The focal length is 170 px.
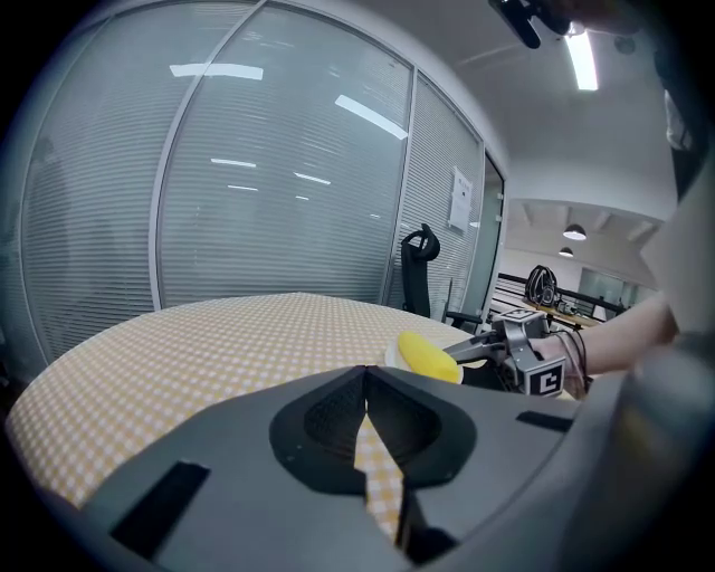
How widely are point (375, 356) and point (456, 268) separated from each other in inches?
51.92

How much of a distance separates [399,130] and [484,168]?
1177 millimetres

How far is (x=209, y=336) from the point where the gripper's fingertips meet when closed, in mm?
348

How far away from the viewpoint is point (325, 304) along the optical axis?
556 millimetres

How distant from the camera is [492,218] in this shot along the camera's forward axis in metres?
1.760

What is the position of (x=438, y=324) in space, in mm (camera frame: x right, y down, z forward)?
(258, 129, 518)

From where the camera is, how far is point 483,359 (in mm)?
210

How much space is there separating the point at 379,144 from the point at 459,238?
96.7 cm

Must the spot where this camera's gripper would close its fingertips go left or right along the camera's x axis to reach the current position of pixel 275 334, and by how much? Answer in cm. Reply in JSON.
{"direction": "left", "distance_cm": 18.8}

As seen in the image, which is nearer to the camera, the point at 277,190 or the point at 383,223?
the point at 277,190

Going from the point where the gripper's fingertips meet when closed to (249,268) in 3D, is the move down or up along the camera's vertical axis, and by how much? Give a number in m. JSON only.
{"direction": "up", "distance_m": 0.117}

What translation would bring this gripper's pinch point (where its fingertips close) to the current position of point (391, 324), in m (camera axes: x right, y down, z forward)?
(0.083, 0.060, 0.364)

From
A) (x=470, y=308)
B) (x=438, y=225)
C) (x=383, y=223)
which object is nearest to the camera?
(x=383, y=223)

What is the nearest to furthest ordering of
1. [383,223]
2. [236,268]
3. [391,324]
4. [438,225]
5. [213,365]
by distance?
1. [213,365]
2. [391,324]
3. [236,268]
4. [383,223]
5. [438,225]

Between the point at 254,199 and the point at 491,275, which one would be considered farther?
the point at 491,275

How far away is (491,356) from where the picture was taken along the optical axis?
20.2 centimetres

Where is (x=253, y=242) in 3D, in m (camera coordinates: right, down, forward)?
(-0.402, -0.160, 0.565)

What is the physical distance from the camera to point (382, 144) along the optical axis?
0.721 metres

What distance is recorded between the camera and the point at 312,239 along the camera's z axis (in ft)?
2.246

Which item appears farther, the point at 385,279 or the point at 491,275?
the point at 491,275

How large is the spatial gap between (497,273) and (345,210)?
2.337 m

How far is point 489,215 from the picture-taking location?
1.721 metres

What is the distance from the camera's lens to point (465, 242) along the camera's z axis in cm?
131.9

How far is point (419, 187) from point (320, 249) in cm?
71.9

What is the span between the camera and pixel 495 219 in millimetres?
1810

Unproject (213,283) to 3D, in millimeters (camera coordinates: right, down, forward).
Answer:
(-549, -8, 520)

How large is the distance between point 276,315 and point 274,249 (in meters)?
0.319
